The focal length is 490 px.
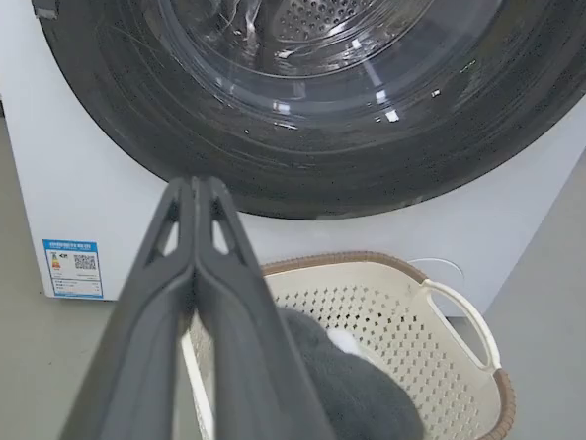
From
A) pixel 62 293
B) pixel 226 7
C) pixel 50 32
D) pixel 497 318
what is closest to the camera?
pixel 50 32

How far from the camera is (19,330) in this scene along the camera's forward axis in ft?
2.123

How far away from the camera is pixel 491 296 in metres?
0.730

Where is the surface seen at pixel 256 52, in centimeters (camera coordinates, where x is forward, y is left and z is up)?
(49.6, 3.8, 17.4)

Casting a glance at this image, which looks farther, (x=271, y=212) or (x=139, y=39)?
(x=271, y=212)

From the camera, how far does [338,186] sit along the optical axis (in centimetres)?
52.4

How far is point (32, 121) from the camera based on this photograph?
46.6 centimetres

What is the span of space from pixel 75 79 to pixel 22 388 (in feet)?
1.363

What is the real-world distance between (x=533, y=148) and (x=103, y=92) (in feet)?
1.493

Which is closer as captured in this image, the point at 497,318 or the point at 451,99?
the point at 451,99

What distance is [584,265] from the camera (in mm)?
938

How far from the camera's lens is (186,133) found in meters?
0.468

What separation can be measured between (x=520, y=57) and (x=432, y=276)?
318mm

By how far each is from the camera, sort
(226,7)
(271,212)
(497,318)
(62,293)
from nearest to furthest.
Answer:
(226,7) < (271,212) < (62,293) < (497,318)

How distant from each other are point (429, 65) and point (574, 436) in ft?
1.655

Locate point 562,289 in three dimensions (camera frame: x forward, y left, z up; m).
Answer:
(0.884, -0.431, -0.109)

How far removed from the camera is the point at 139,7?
0.402 meters

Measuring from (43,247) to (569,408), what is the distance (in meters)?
0.714

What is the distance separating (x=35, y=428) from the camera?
1.838 ft

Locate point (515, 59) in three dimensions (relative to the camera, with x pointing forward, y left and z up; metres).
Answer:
(0.456, -0.196, 0.143)

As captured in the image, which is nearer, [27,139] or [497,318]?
[27,139]

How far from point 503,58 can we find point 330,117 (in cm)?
16.5

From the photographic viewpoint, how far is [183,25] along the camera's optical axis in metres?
0.451
